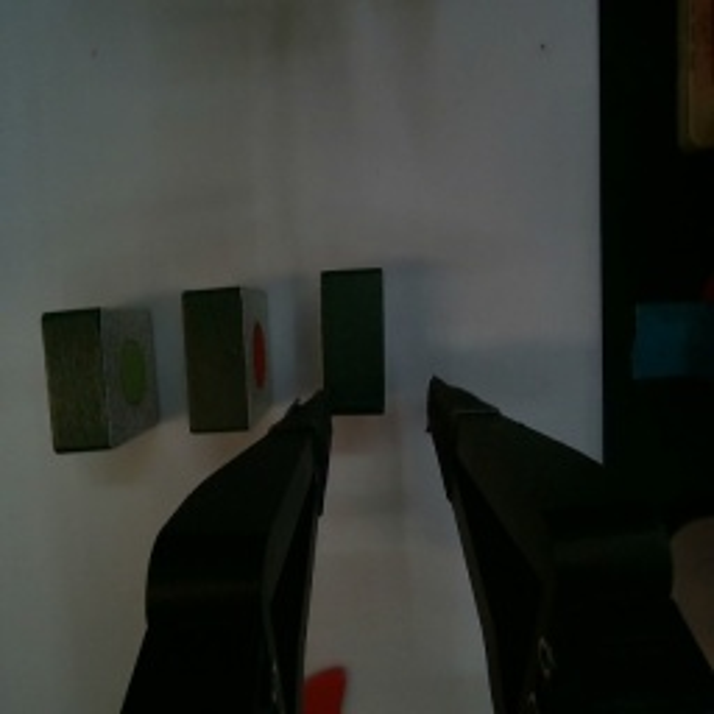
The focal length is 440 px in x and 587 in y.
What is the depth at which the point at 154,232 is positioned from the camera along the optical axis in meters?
0.180

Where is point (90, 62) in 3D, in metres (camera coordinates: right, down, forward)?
(-0.111, -0.091, 0.177)

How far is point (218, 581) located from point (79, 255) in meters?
0.158

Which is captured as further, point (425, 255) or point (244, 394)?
point (425, 255)

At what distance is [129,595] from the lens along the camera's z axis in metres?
0.188

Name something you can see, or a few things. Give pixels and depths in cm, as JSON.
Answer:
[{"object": "white cutting board", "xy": [283, 143], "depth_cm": 17.8}]

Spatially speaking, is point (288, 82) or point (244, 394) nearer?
point (244, 394)

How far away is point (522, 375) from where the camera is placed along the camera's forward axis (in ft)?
0.599

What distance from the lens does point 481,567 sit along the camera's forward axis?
0.357 ft

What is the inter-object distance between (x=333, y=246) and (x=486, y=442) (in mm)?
102

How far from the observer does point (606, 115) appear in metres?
0.177

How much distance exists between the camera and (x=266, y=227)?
0.591ft

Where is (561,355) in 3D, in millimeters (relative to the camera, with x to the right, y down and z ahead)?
(85, -1, 182)

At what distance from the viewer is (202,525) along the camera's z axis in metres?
0.076

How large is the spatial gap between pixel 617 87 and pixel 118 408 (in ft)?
0.706

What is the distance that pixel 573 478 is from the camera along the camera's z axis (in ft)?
0.271

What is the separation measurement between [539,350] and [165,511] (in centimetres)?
16.7
